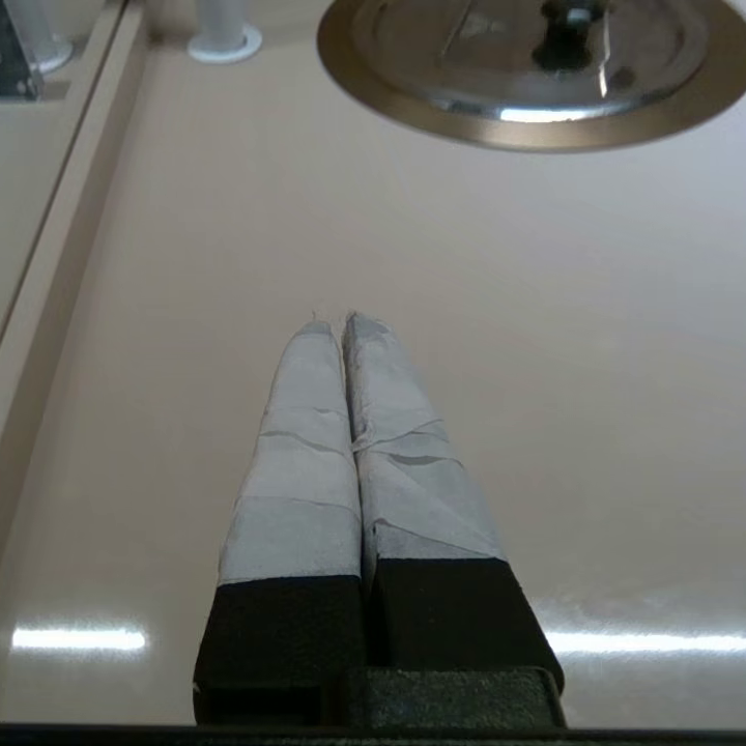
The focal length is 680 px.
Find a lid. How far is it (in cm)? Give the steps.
Position in the image: (476, 51)
Opposite edges: (365, 61), (704, 61)
Apparent size = 704 − 365 = 339 px
Real size ≈ 22.3 cm
Depth = focal length × real size ÷ apparent size = 680 × 22.3 ÷ 339 = 44.7 cm
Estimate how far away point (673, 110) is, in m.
0.41
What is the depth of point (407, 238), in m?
0.36
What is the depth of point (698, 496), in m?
0.26
